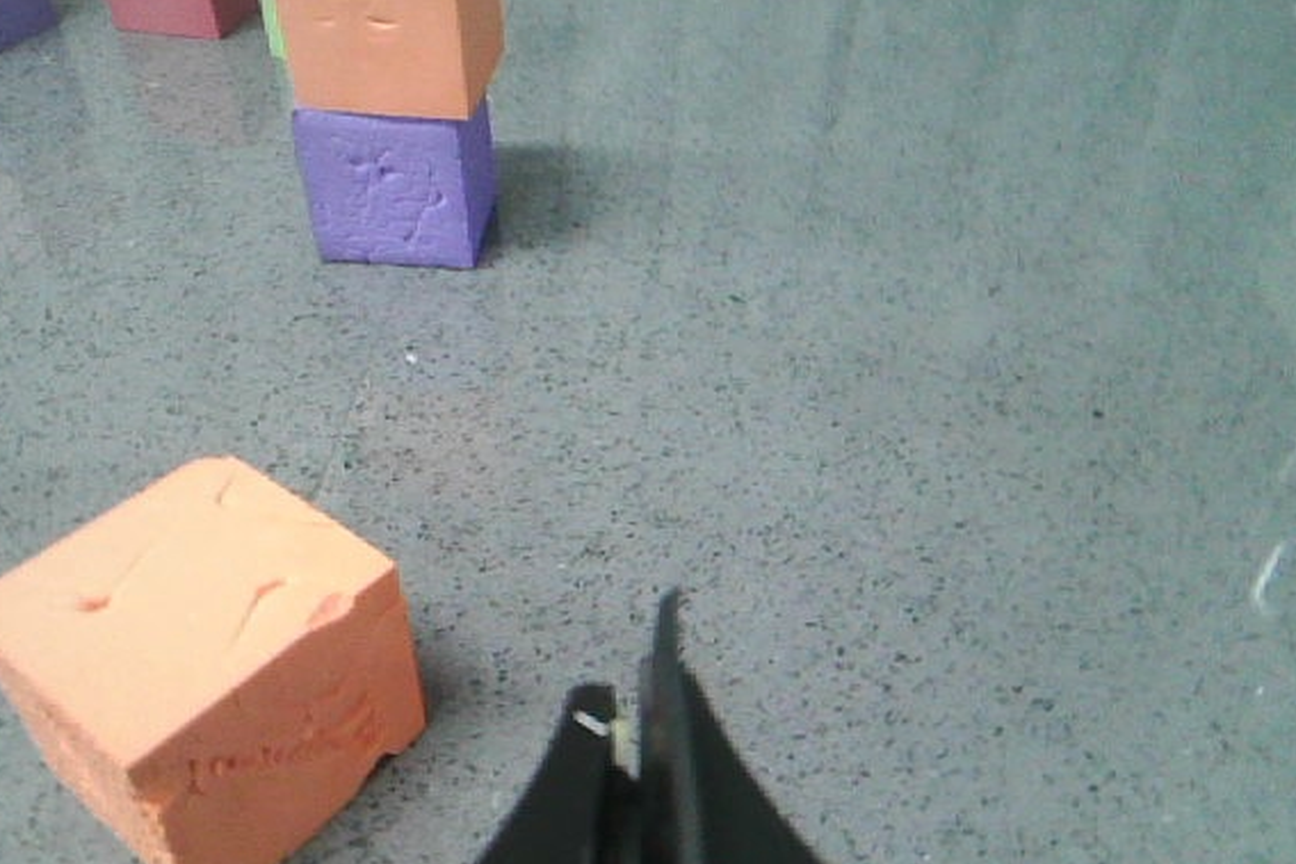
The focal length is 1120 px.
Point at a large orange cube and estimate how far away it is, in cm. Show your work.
Location: (391, 19)
Edge pixels: (284, 29), (500, 29)
Size in the image = 500 - 284 = 216 px
True size ≈ 7.4 cm
Depth = focal length × true size / size in the image = 1120 × 7.4 / 216 = 38.4 cm
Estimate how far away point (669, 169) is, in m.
0.482
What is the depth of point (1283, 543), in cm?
32.0
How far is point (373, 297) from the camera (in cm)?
41.0
